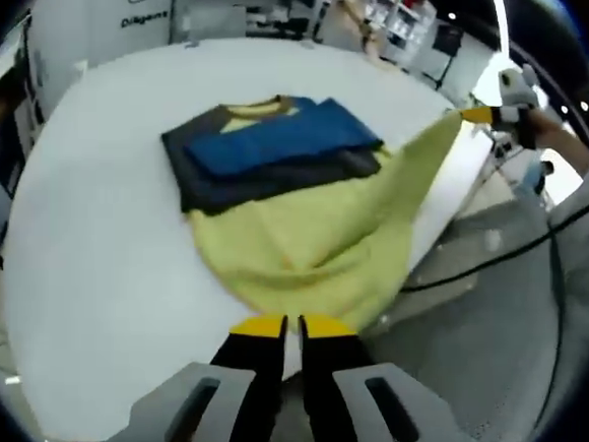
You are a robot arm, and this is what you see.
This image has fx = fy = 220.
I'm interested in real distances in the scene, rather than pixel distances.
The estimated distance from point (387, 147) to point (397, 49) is 429.6 centimeters.
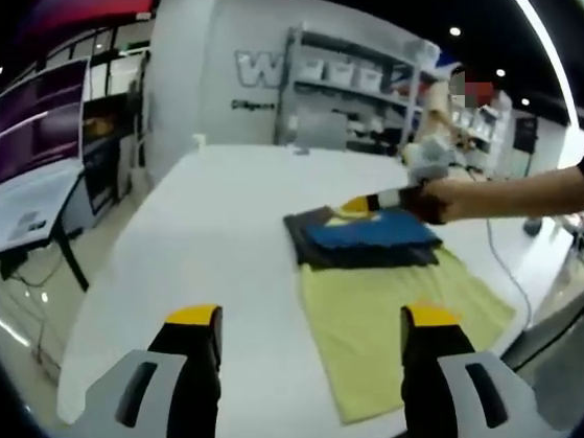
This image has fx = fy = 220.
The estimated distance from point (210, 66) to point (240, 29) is 59.4 centimeters.
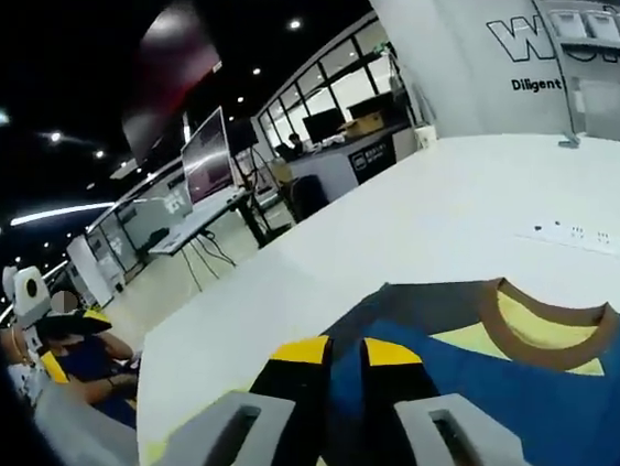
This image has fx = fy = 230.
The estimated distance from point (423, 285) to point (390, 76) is 252.7 centimeters.
